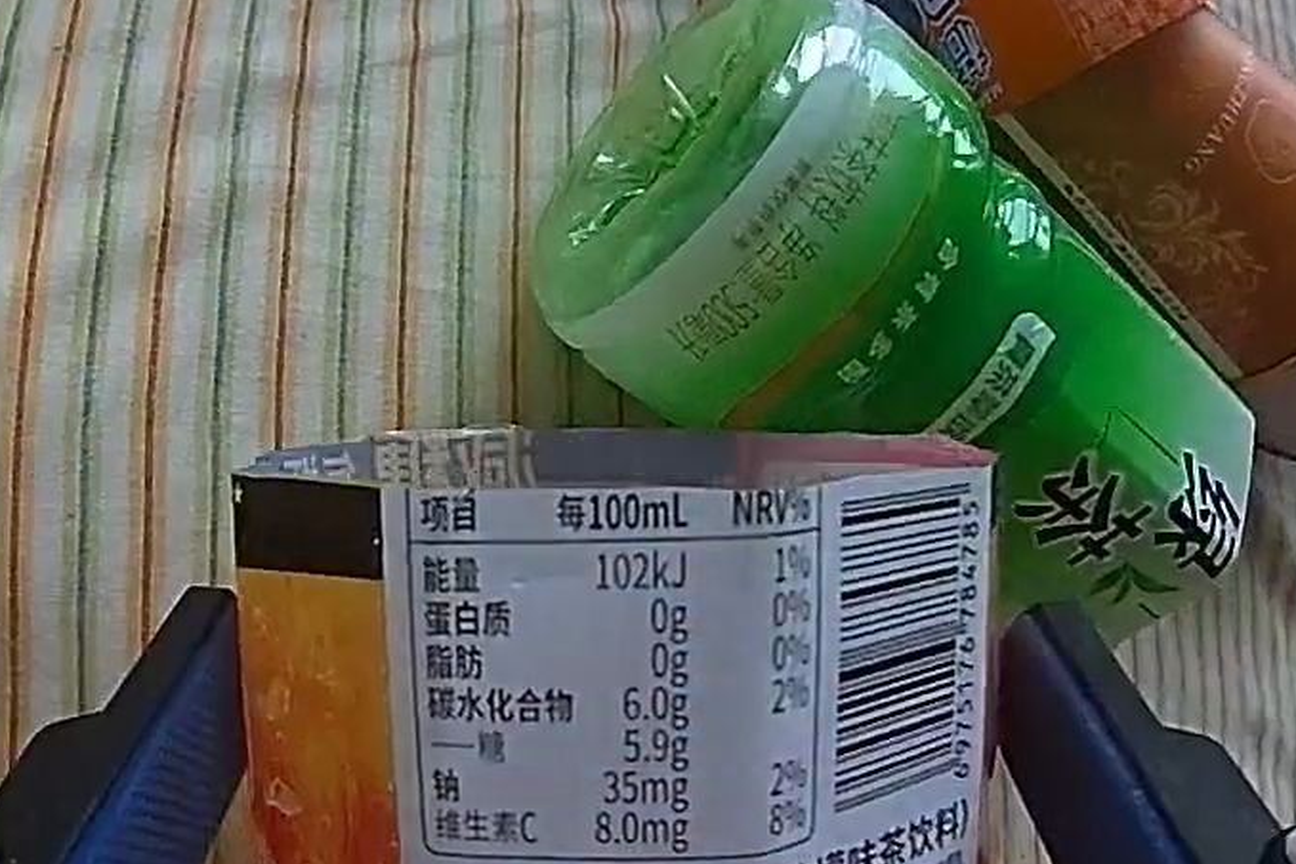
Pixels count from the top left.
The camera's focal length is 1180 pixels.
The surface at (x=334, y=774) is seven centimetres above the bed.
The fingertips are four centimetres off the bed.
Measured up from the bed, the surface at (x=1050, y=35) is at four centimetres.
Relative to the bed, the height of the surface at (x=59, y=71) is zero centimetres.
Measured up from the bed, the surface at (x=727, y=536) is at nine centimetres.
